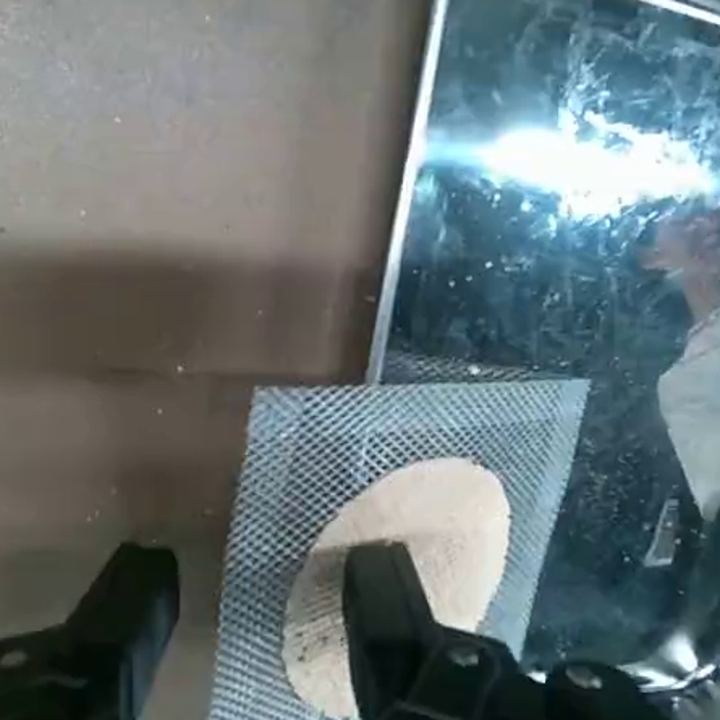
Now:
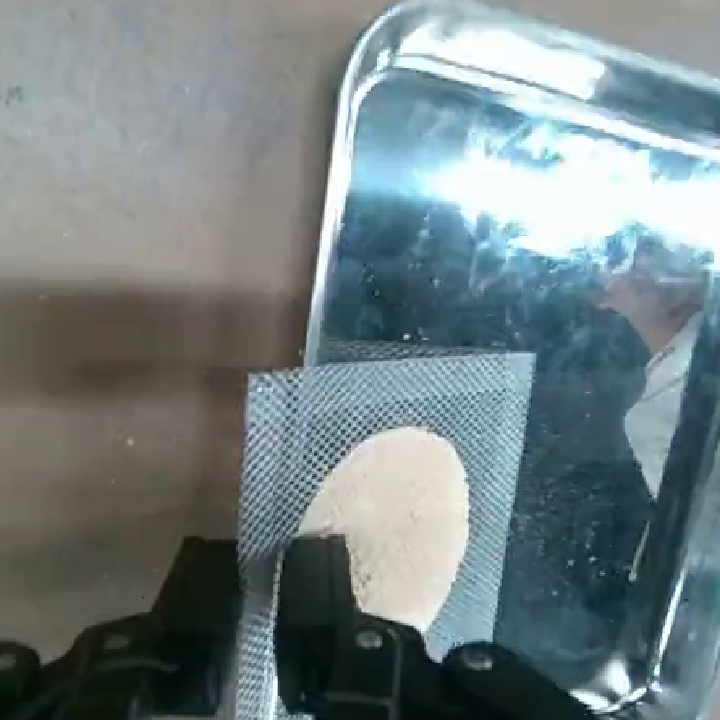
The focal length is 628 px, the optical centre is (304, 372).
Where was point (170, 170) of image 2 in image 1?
[236, 52]
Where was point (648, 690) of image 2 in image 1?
[717, 668]
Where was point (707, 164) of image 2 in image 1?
out of view
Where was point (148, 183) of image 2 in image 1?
[210, 66]
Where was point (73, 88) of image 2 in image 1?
out of view
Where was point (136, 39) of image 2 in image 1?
out of view
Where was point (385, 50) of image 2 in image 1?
out of view
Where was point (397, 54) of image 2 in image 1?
out of view
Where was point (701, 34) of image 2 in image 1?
out of view
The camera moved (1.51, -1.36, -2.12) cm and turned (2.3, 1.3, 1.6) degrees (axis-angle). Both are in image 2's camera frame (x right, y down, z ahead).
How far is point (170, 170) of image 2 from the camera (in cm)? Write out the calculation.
Match in image 1: (236, 52)
Lens distortion: small
Without the rotation = (236, 52) rotated by (-2.3, -1.3, -1.6) degrees = (215, 84)
Parallax in y = 84 − 170 = -86 px
Pixels from centre = 84 − 372 = -288 px
Depth = (focal length × move down − pixels from centre × move ahead) / parallax = (628 × (-1.36) − (-288) × (-2.12)) / (-86) = (-854.08 − 610.56) / (-86) = -1464.64 / (-86) = 17.0 cm
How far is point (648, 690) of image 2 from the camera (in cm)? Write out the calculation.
Match in image 1: (717, 668)
Lens distortion: small
Without the rotation = (717, 668) rotated by (-2.3, -1.3, -1.6) degrees = (713, 683)
Parallax in x = 713 − 648 = 65 px
Pixels from centre = 713 − 304 = 409 px
Depth = (focal length × move right − pixels from centre × move ahead) / parallax = (628 × 1.51 − 409 × (-2.12)) / 65 = (948.28 − (-867.08)) / 65 = 1815.36 / 65 = 27.9 cm
